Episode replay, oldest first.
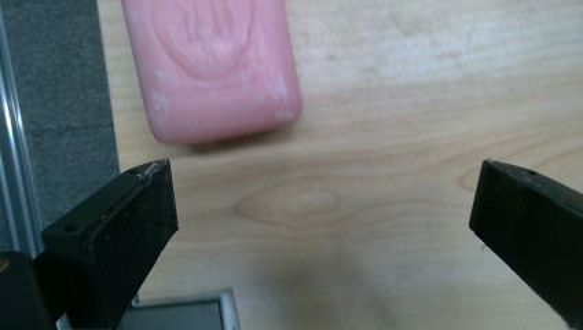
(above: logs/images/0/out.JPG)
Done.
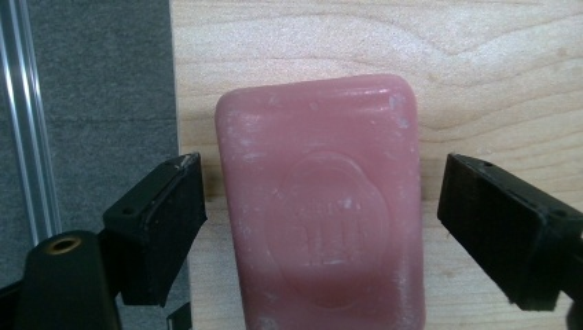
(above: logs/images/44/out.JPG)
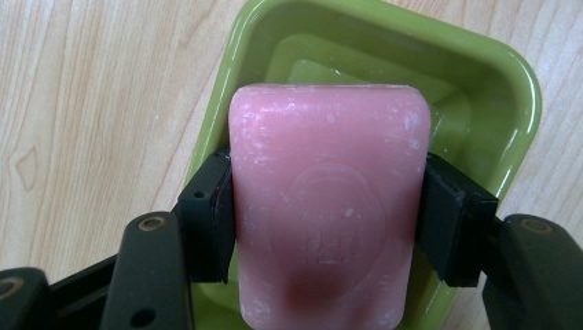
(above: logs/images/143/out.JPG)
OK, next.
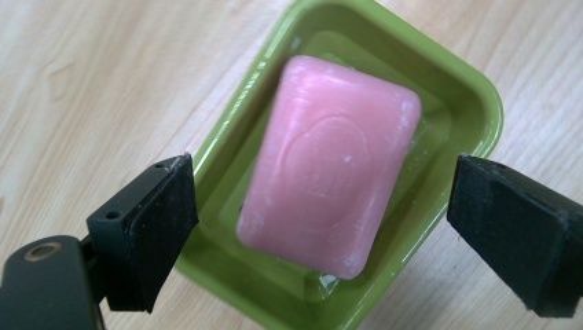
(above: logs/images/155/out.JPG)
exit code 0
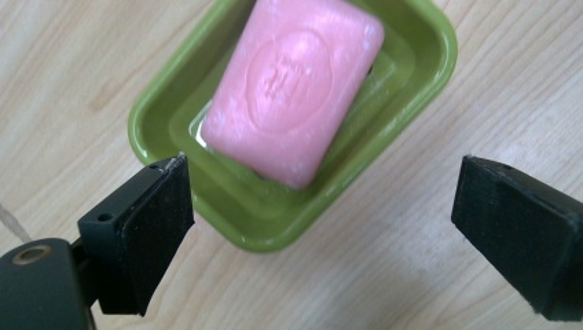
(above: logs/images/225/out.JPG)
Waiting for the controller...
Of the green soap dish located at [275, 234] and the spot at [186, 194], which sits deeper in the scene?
The green soap dish located at [275, 234]

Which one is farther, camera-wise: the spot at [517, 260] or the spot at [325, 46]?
The spot at [325, 46]

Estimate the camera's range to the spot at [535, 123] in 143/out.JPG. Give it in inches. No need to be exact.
3 inches

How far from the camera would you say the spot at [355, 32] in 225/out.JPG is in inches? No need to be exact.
4 inches

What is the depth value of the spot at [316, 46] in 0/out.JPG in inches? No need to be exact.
5 inches

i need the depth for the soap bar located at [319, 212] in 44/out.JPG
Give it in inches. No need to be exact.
3 inches

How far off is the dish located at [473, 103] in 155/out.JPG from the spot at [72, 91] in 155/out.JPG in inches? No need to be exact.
7 inches

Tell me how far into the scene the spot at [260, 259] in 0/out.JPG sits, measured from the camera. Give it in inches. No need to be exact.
5 inches

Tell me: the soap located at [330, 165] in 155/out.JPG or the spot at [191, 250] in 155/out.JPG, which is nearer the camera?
The soap located at [330, 165] in 155/out.JPG

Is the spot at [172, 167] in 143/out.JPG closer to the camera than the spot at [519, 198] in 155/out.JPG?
No

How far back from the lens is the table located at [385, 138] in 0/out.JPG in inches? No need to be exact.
5 inches

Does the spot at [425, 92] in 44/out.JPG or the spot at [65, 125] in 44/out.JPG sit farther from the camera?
The spot at [65, 125] in 44/out.JPG

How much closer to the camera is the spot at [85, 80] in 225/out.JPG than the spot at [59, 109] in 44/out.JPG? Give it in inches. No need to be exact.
23 inches

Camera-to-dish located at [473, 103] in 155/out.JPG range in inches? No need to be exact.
4 inches

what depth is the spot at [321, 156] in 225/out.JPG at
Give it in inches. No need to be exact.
5 inches

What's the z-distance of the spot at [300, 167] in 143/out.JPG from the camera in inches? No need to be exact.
3 inches

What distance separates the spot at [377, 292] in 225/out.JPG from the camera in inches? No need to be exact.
7 inches

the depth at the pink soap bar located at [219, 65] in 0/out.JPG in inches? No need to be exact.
4 inches

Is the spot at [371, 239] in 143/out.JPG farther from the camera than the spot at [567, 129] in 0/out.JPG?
No

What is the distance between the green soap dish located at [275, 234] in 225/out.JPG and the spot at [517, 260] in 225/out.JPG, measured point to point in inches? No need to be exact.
3 inches

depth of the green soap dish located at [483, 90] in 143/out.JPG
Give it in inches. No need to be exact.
4 inches

